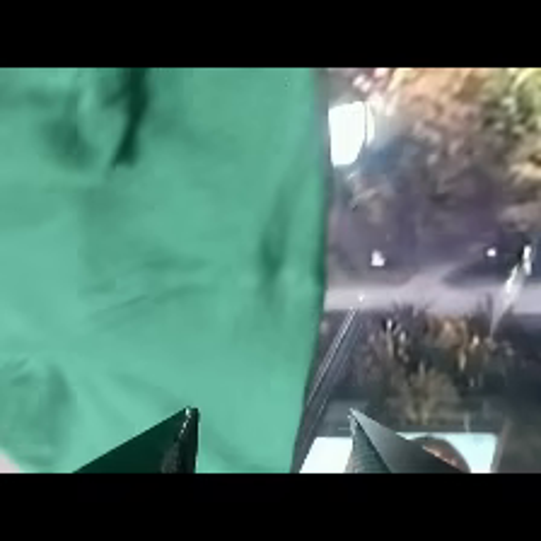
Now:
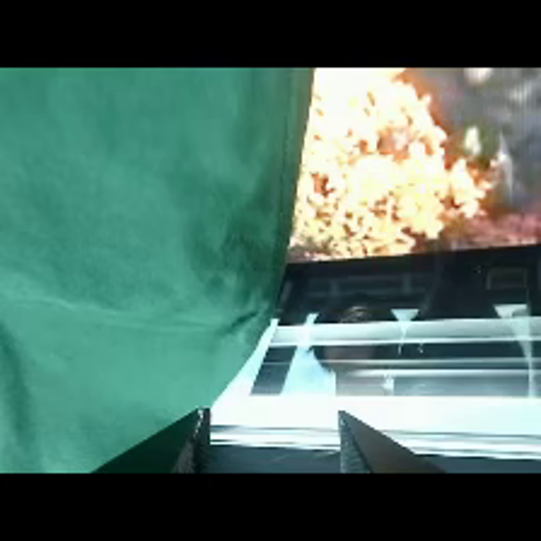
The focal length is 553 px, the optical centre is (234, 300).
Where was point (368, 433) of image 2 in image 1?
on the gripper
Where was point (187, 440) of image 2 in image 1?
on the gripper
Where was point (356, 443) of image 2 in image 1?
on the gripper
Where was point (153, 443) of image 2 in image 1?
on the gripper
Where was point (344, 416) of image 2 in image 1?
on the gripper
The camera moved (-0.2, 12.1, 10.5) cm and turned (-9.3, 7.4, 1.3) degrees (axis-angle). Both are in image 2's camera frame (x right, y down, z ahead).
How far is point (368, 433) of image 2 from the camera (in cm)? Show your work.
Match in image 1: it moves with the camera, so can't triangulate
Depth: about 13.9 cm
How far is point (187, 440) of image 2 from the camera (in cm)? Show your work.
Match in image 1: it moves with the camera, so can't triangulate
Depth: about 13.4 cm
